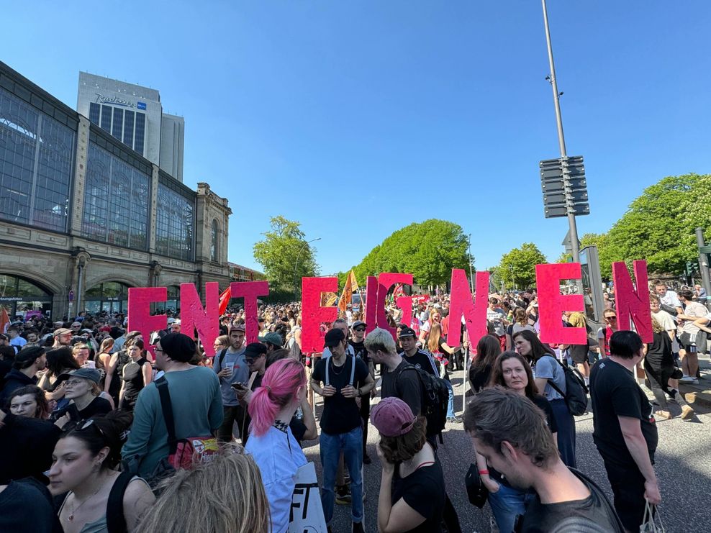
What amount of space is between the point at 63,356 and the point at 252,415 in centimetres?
355

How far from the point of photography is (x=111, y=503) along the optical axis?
1.47 metres

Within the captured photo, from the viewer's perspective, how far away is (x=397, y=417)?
1659 millimetres

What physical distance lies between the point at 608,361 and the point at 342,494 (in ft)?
9.92

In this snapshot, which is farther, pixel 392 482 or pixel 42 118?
pixel 42 118

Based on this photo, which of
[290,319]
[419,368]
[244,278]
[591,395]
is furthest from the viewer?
[244,278]

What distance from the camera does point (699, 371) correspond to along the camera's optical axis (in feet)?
21.9

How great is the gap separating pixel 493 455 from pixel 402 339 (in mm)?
2455

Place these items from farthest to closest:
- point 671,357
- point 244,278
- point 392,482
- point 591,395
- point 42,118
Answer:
point 244,278
point 42,118
point 671,357
point 591,395
point 392,482

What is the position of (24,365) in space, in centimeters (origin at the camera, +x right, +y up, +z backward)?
(-393, -118, -376)

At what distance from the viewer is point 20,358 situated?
3.73 metres

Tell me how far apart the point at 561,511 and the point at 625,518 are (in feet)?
5.95

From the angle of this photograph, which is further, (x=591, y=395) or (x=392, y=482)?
(x=591, y=395)

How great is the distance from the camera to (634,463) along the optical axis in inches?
86.6

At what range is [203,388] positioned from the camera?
262cm

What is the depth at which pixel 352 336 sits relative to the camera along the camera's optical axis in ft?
20.5

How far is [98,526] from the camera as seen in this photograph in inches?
58.3

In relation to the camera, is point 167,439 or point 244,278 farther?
point 244,278

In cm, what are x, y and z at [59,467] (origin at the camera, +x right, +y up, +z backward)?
(-147, -100, -157)

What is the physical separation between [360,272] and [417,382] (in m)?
68.6

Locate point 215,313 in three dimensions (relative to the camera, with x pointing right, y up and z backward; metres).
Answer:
(-2.75, -0.93, -6.22)

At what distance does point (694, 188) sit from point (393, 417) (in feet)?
151

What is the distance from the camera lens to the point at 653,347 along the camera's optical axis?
5375 mm
